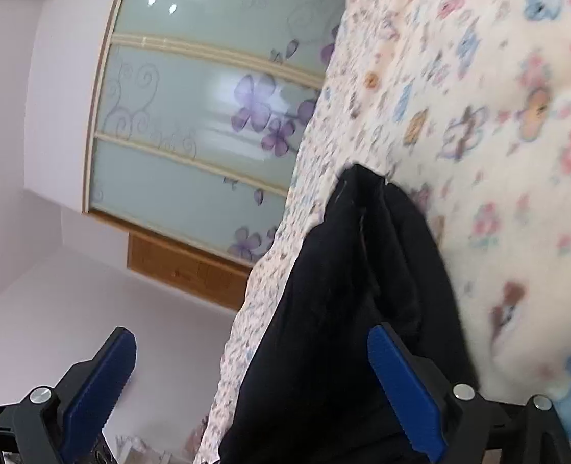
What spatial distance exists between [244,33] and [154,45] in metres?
0.692

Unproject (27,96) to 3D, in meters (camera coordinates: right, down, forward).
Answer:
(-2.410, -1.338, 2.047)

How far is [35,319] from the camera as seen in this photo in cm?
237.8

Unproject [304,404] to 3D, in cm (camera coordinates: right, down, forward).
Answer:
(1.2, 9.0, 14.8)

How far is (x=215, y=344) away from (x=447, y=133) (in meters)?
3.359

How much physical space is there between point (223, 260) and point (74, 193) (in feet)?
5.186

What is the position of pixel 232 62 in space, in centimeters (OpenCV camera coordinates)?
(-34.2, -118.5, 194.9)

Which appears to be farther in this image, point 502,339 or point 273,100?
point 273,100

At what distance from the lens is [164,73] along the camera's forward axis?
6.587 ft

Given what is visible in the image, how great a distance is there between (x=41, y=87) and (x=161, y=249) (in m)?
2.186

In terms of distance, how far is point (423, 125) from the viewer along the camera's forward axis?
218mm

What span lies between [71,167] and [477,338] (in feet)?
10.116

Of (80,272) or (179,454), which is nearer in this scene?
(179,454)

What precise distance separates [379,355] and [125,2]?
2.753 m

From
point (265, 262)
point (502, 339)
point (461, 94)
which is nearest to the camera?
point (502, 339)

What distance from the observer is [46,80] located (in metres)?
1.979

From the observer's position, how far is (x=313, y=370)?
0.152m

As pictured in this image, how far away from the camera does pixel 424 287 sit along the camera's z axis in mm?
137

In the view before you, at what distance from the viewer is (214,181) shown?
7.779ft

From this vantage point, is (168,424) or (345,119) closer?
(345,119)

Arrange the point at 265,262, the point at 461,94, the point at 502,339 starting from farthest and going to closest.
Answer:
1. the point at 265,262
2. the point at 461,94
3. the point at 502,339

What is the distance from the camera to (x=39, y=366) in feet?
6.604

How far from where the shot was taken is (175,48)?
191.6cm
